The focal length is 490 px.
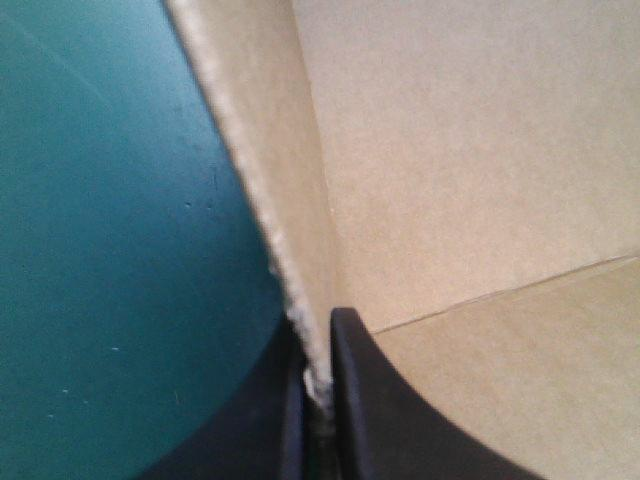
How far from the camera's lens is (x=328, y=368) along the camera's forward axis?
98 millimetres

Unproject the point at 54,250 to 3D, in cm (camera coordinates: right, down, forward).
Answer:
(-12.2, 1.7, 23.3)

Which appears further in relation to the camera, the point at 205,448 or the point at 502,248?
the point at 502,248

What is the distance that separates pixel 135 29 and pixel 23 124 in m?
0.067

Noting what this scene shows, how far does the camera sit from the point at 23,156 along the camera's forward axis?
0.228 meters

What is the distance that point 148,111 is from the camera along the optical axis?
232 mm

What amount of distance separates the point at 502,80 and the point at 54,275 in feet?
0.766

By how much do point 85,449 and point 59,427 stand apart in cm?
1.6

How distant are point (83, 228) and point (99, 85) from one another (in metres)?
0.067

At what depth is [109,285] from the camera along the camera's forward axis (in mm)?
238

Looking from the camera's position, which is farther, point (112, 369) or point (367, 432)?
point (112, 369)

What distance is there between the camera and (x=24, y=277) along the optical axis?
0.232m

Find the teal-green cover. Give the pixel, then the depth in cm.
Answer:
(101, 251), 23.6 cm

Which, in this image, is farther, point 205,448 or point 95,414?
point 95,414

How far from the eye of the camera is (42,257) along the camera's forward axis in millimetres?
233

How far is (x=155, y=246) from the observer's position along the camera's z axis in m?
0.239

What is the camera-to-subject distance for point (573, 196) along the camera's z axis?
251 mm

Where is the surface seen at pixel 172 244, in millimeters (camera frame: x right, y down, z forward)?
(-69, 14, 239)
